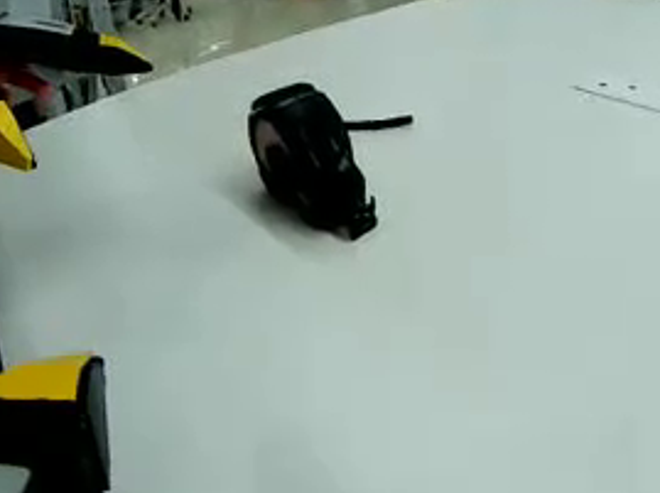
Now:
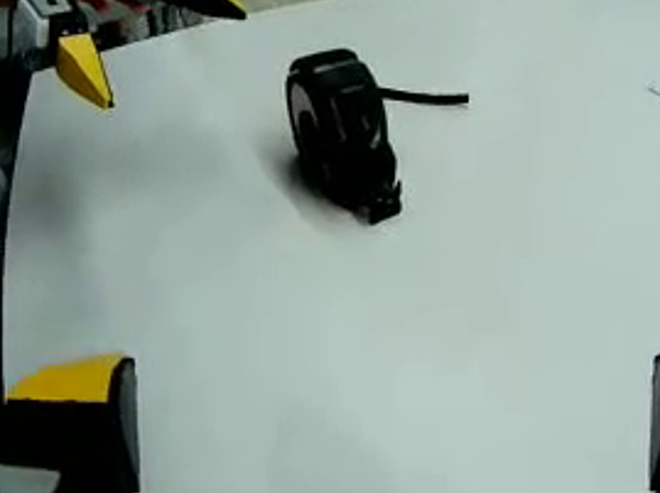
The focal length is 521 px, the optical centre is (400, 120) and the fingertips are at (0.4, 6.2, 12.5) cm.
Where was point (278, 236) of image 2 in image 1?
[257, 265]
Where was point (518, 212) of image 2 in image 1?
[483, 209]
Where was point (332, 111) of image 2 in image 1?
[302, 140]
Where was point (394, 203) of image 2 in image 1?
[370, 218]
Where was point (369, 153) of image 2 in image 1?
[339, 175]
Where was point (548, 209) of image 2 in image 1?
[509, 203]
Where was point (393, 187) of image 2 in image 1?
[367, 204]
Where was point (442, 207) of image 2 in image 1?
[412, 219]
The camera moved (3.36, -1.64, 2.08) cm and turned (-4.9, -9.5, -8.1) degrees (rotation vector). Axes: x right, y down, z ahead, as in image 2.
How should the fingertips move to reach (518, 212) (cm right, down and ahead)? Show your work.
Same point in image 1: (483, 209)
Lens distortion: small
Corrected for the turn = (483, 209) rotated by (4.9, 9.5, 8.1) degrees = (562, 184)
Shift in x = 562 - 518 = 44 px
Pixels from centre = 562 - 400 = 162 px
Depth = (focal length × move right - pixels from centre × move ahead) / shift = (521 × 3.36 - 162 × 2.08) / 44 = (1750.56 - 336.96) / 44 = 1413.6 / 44 = 32.1 cm
Right of the camera ≈ 7.5 cm
Down from the camera ≈ 5.8 cm
From the fingertips = (right, down, depth) - fingertips = (7.5, 5.8, 32.1) - (0.4, 6.2, 12.5) = (7.1, -0.4, 19.6) cm
Is that point where the fingertips would close? no
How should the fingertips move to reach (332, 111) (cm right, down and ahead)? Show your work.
Same point in image 1: (302, 140)
Lens distortion: small
Corrected for the turn = (302, 140) rotated by (4.9, 9.5, 8.1) degrees = (391, 88)
Shift in x = 391 - 332 = 59 px
Pixels from centre = 391 - 400 = -9 px
Depth = (focal length × move right - pixels from centre × move ahead) / shift = (521 × 3.36 - (-9) × 2.08) / 59 = (1750.56 - (-18.72)) / 59 = 1769.28 / 59 = 30.0 cm
Right of the camera = (x - centre x) × depth / focal length = (332 - 400) × 30.0 / 521 = -3.9 cm
Down from the camera = (y - centre y) × depth / focal length = (111 - 120) × 30.0 / 521 = -0.5 cm
From the fingertips = (right, down, depth) - fingertips = (-3.9, -0.5, 30.0) - (0.4, 6.2, 12.5) = (-4.3, -6.7, 17.5) cm
Is that point where the fingertips would close? no
